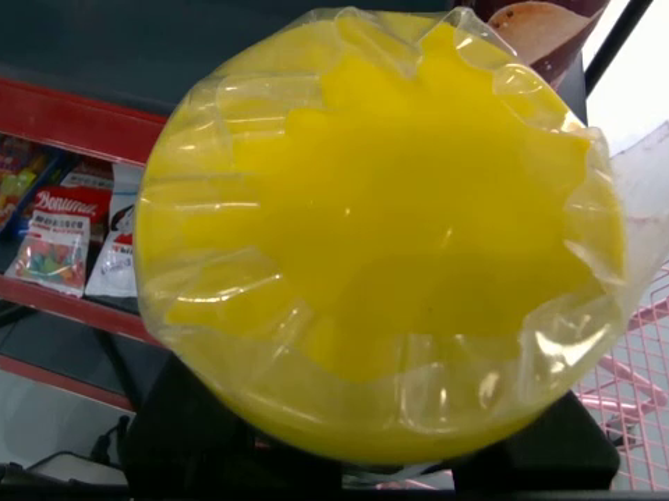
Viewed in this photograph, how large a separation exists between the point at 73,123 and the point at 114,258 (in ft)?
1.329

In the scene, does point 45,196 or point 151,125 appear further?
point 45,196

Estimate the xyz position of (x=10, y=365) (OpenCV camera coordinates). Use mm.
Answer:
(-763, 271, 1013)

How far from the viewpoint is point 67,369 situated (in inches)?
39.08

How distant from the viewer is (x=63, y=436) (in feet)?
3.253

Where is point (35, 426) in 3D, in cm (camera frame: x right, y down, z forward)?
(-68.8, 40.6, 99.5)

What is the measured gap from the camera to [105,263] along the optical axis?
0.663 metres

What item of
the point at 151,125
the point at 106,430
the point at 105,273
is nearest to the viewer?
the point at 151,125

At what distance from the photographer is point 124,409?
1.017 m

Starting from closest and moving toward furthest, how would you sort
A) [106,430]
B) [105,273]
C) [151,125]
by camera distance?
[151,125] < [105,273] < [106,430]

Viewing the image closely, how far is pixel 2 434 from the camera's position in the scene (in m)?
0.980

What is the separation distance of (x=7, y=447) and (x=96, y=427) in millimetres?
199

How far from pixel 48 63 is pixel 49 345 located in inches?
36.21

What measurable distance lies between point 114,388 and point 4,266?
0.427 m

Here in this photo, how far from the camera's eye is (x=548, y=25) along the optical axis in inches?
8.64

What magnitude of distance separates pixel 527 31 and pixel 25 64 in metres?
0.315

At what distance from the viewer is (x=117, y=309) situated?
2.150 feet

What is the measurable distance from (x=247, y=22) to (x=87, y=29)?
0.122 metres

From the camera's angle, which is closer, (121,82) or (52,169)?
(121,82)

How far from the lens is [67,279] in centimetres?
65.7

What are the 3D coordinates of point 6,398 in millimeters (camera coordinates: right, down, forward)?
(-773, 350, 1012)

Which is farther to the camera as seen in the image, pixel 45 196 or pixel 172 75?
pixel 45 196

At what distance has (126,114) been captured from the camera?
0.956 ft
